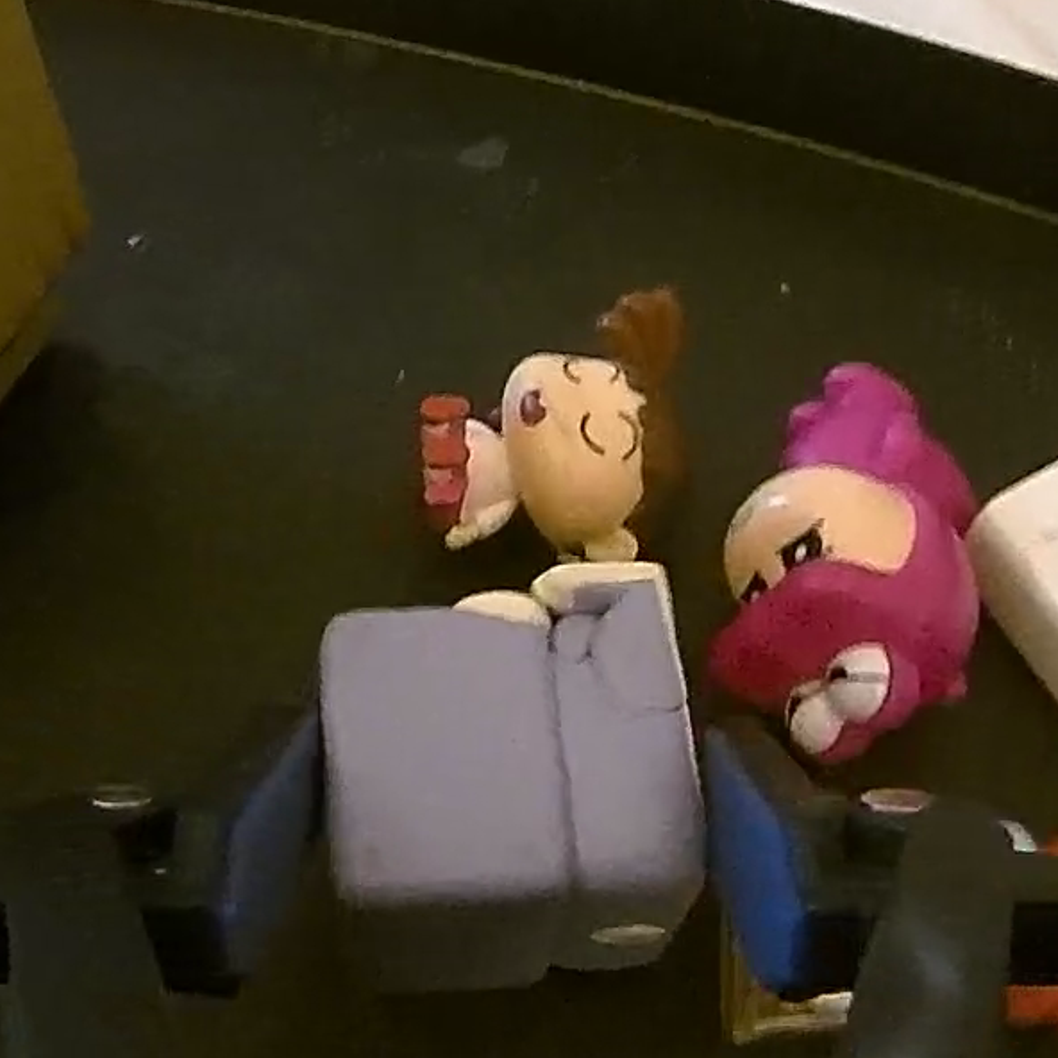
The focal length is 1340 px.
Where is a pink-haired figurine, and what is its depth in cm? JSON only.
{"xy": [842, 588], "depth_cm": 17.7}
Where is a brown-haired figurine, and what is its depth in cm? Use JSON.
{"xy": [567, 438], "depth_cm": 19.7}
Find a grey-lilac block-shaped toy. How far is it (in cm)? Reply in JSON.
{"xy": [504, 787], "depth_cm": 12.8}
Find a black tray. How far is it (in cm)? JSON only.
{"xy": [833, 99], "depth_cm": 27.7}
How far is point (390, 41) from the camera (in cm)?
30.4
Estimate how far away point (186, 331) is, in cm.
24.6
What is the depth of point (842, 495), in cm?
18.8
